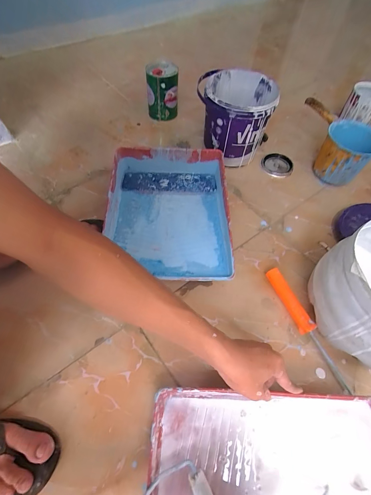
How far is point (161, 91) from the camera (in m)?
0.81
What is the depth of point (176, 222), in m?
0.59
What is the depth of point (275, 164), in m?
0.79
